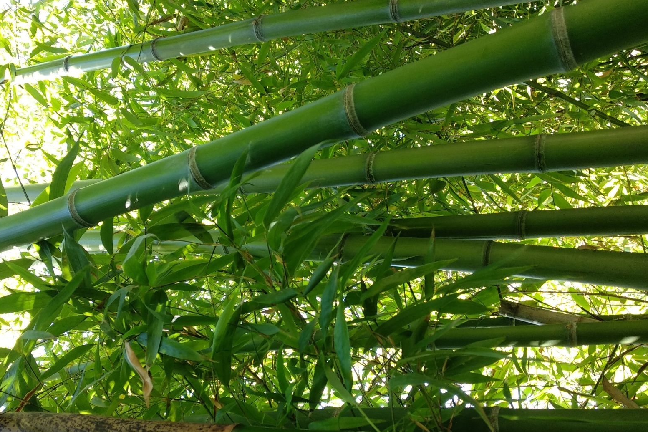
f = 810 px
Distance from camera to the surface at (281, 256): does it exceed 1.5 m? No
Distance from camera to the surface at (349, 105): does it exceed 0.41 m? Yes
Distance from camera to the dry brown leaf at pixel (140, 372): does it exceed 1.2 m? No
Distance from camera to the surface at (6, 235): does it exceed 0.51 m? Yes
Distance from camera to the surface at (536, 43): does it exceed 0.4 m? Yes
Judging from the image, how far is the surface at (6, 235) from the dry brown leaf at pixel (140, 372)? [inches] 14.0 in
